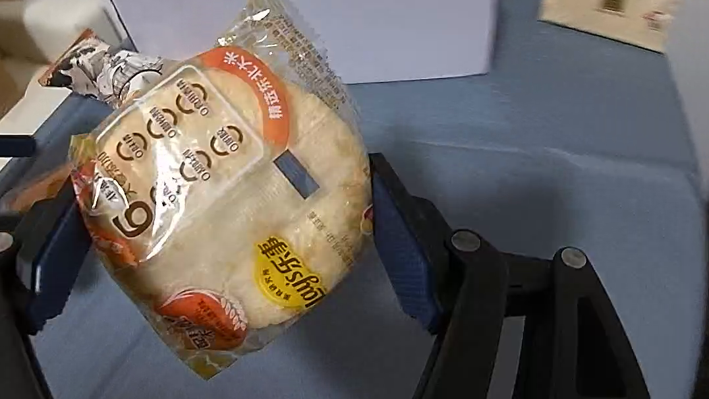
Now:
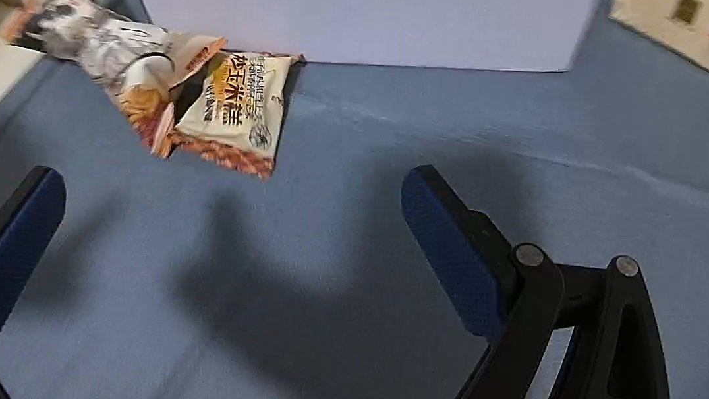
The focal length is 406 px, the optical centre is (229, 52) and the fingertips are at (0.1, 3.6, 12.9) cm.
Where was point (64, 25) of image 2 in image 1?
[87, 58]
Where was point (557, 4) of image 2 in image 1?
[455, 18]
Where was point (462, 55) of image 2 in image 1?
[388, 70]
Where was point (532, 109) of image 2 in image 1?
[453, 107]
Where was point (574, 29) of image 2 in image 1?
[483, 36]
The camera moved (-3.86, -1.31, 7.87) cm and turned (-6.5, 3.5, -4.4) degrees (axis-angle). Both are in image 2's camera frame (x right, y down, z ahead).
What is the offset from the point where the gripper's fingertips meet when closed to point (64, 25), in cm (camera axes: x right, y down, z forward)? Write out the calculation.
Same point in image 1: (87, 58)
Lens distortion: too large to triangulate
Depth ≈ 25.0 cm
Right of the camera ≈ -10.8 cm
Down from the camera ≈ -1.8 cm
From the fingertips = (right, down, depth) − fingertips = (-10.8, -1.8, 25.0) − (0.1, 3.6, 12.9) = (-10.9, -5.4, 12.1) cm
Between the fingers? no
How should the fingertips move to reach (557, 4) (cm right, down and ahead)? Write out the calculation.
Same point in image 1: (455, 18)
Lens distortion: too large to triangulate
Depth ≈ 16.8 cm
Right of the camera ≈ 18.1 cm
Down from the camera ≈ -2.7 cm
From the fingertips = (right, down, depth) − fingertips = (18.1, -2.7, 16.8) − (0.1, 3.6, 12.9) = (18.0, -6.3, 3.9) cm
Between the fingers? no
